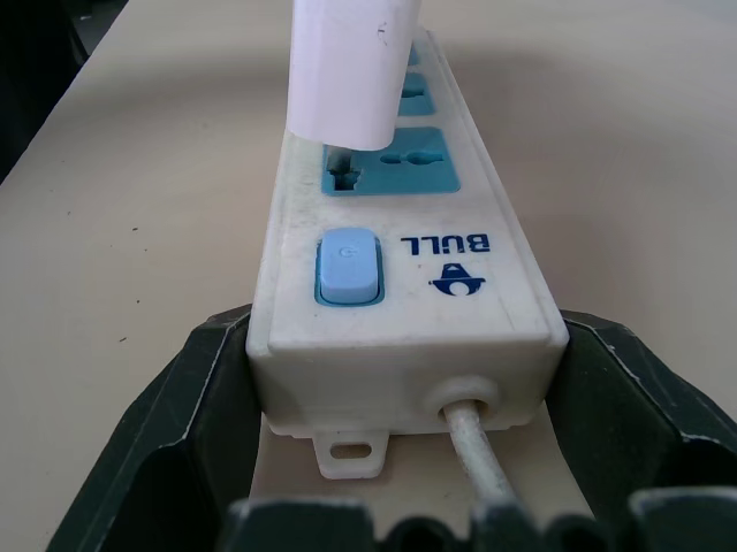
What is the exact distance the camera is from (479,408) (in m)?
0.086

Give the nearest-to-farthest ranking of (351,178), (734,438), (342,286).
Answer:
(734,438) < (342,286) < (351,178)

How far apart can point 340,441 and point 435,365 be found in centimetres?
2.8

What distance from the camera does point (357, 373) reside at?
0.078 metres

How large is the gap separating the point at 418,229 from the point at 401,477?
0.054m

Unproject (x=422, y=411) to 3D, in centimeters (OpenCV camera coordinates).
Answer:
(1.1, 2.5, 8.5)

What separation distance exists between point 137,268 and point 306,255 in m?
0.087

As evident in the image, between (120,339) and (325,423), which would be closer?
(325,423)

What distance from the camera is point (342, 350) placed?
7.4 centimetres

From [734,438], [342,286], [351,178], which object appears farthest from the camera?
[351,178]

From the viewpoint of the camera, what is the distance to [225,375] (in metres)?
0.068

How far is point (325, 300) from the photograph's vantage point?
81 mm

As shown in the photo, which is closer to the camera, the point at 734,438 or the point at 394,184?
the point at 734,438

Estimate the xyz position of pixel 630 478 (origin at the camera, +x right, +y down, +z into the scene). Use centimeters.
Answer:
(3.9, 3.0, 6.5)

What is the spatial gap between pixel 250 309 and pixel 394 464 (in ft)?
0.154

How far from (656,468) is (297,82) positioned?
0.088 metres

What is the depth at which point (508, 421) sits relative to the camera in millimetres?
89

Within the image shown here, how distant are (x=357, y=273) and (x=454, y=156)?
0.161 feet

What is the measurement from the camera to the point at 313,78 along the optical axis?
0.085 metres

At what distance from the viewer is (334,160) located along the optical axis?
0.110 meters

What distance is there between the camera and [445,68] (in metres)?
0.157

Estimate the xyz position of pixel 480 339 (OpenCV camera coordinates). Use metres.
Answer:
(0.019, 0.011, 0.075)
